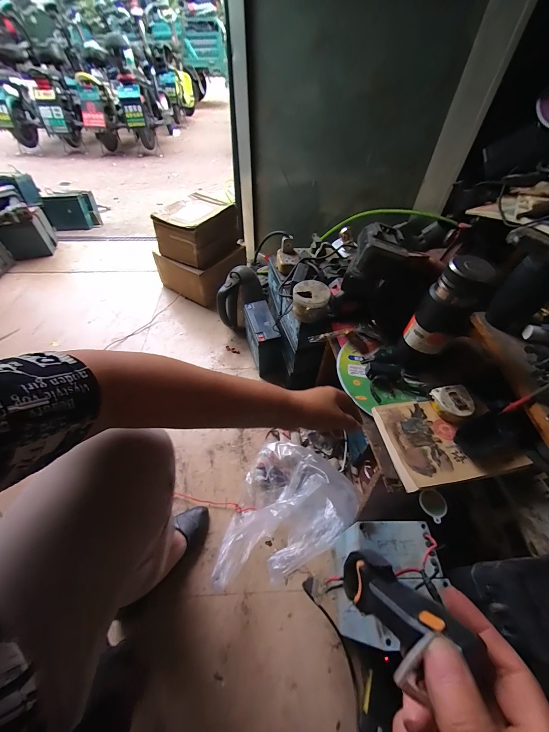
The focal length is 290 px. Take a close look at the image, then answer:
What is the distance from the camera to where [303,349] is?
76.7 cm

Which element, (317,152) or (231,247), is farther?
(231,247)

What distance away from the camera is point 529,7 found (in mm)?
460

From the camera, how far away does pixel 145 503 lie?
0.351m

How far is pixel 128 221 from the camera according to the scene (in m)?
1.725

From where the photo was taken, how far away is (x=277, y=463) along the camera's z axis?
73.4 cm

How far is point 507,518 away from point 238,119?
1433 millimetres

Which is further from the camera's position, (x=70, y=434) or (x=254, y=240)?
(x=254, y=240)

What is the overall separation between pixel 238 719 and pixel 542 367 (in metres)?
0.799

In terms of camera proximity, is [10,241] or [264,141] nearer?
[264,141]

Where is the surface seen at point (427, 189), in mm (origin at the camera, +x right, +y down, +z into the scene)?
(372, -429, 697)

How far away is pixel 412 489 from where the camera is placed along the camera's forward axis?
1.463ft

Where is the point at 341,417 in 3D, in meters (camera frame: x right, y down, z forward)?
(0.088, 0.068, 0.381)

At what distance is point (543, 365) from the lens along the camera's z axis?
495mm

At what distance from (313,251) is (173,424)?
671mm

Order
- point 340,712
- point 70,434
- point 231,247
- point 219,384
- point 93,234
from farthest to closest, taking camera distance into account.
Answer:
point 93,234 > point 231,247 > point 340,712 > point 219,384 > point 70,434

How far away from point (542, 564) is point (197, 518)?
23.76 inches

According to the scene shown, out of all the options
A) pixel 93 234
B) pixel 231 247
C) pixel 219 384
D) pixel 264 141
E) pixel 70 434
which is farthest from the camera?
pixel 93 234

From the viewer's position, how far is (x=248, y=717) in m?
0.497

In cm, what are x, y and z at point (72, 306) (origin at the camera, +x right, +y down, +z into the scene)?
(-87.4, -25.6, 124.4)

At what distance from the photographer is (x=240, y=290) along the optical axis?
96.1 cm

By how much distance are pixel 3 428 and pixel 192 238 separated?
93.7 centimetres

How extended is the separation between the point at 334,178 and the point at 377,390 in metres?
0.890
